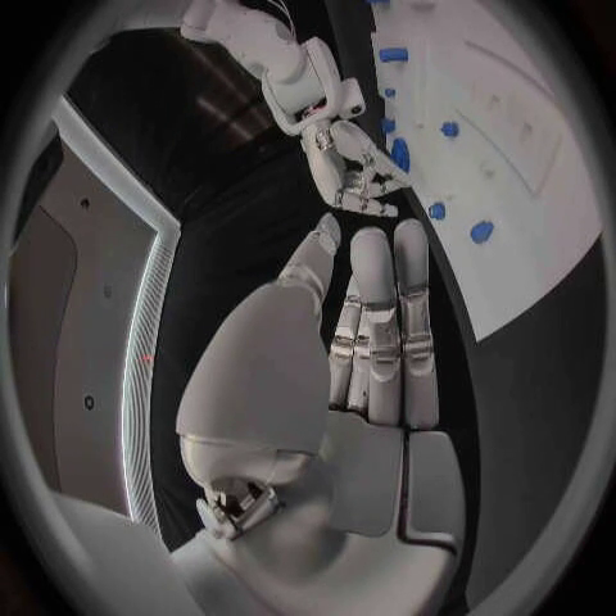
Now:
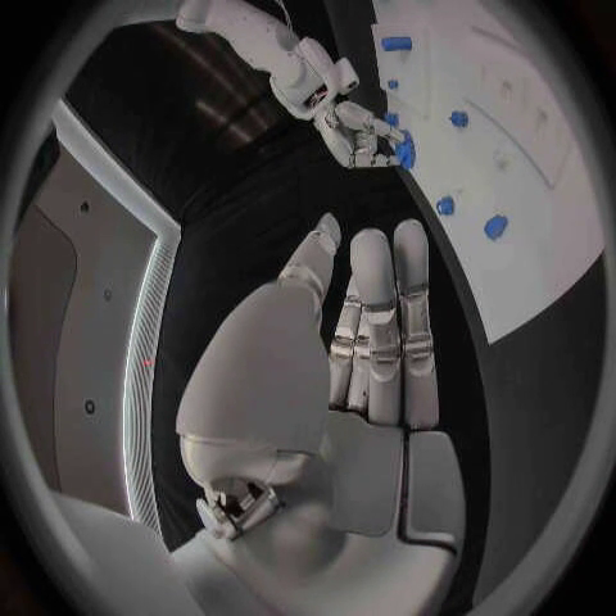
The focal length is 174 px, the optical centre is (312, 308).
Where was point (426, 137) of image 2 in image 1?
[420, 145]
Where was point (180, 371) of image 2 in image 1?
[179, 368]
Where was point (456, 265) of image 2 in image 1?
[447, 267]
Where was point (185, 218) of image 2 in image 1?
[184, 216]
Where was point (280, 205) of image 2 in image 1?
[279, 205]
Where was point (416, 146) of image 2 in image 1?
[410, 153]
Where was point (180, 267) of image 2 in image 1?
[179, 264]
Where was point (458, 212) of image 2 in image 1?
[449, 217]
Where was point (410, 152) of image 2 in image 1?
[404, 158]
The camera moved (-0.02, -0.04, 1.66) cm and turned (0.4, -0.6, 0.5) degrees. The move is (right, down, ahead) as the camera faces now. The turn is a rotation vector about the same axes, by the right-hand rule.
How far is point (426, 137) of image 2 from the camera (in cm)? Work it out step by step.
Match in image 1: (420, 145)
Lens distortion: too large to triangulate
Depth ≈ 17.2 cm
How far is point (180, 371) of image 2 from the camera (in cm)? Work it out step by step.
Match in image 1: (179, 368)
Lens distortion: too large to triangulate
Depth ≈ 88.9 cm
